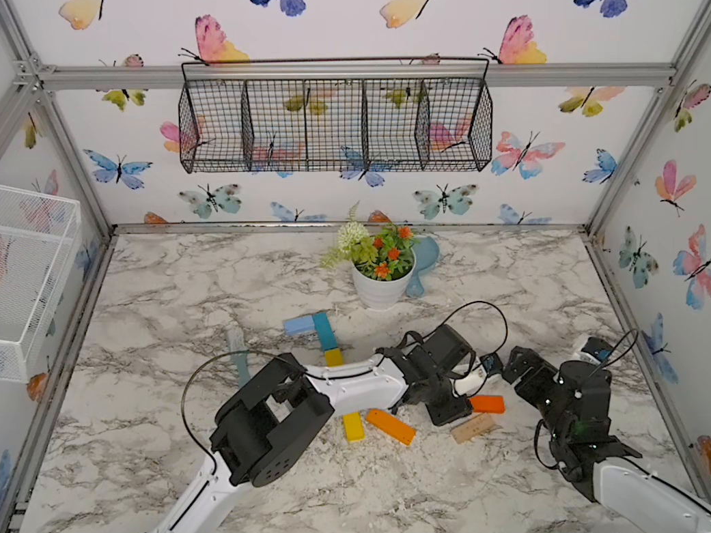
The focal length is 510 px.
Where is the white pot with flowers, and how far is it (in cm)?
(381, 260), 98.9 cm
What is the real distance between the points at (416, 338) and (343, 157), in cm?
49.3
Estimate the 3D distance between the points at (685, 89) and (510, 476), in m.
0.781
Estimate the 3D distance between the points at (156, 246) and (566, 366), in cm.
90.9
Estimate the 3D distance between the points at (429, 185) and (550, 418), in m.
0.625
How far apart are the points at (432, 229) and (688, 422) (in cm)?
64.4
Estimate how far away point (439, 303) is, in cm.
110.2
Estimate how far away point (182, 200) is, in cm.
121.7
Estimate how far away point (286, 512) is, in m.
0.835
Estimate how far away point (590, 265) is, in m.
1.172
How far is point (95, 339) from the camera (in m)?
1.047
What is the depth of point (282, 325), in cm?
106.5
